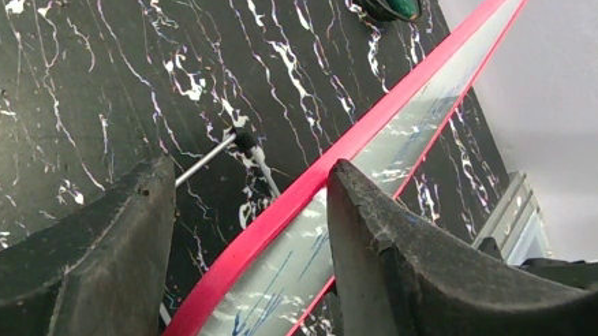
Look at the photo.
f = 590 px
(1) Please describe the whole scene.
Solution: Two dark gripper fingers reach in from the bottom of the view, over a black surface with white marble-like veins. A long, pale, shiny strip with pinkish-red edges runs diagonally across the right side, and a thin rod with a dark joint is visible between the fingers. A plain pale area fills the upper right corner.
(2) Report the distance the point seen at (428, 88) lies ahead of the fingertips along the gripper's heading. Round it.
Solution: around 0.05 meters
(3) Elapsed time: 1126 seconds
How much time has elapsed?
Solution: 1126 seconds
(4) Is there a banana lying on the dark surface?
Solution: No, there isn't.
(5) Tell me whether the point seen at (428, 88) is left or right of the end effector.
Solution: right
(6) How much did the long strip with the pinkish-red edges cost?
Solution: The photo can't show its price.
